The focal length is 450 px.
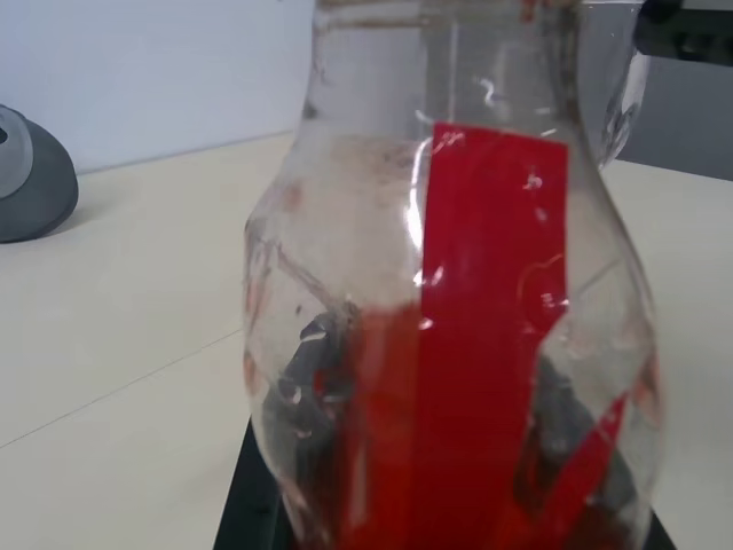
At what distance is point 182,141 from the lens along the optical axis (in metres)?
0.615

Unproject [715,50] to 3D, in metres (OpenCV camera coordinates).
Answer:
(0.101, -0.065, 0.128)

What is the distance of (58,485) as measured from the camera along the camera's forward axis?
0.191m

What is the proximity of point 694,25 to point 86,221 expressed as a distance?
0.460 m

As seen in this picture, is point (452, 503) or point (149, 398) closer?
point (452, 503)

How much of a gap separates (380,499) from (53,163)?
0.410m

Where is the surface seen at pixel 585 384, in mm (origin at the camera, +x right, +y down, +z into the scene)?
(71, 35, 144)

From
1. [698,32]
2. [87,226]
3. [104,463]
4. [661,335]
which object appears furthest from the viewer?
[87,226]

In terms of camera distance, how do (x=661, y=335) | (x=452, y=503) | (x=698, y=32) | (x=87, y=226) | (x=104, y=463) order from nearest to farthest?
1. (x=452, y=503)
2. (x=698, y=32)
3. (x=104, y=463)
4. (x=661, y=335)
5. (x=87, y=226)

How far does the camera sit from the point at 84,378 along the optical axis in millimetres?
244

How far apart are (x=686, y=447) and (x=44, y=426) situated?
0.310 meters

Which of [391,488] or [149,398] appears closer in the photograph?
[391,488]

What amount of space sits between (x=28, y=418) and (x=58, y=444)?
0.092 ft

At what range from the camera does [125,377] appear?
0.245 m

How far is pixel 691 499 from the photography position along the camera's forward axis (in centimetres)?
18.9

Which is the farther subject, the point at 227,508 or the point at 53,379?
the point at 53,379

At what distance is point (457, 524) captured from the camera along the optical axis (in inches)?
2.19

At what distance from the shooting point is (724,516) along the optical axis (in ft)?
0.602

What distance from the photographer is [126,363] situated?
0.255 m

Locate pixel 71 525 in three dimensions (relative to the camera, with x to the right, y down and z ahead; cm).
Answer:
(-11.7, 9.9, 17.7)

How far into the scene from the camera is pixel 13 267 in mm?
348

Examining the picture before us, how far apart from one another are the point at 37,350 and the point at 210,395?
11.9 centimetres

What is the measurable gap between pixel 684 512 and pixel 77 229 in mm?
473
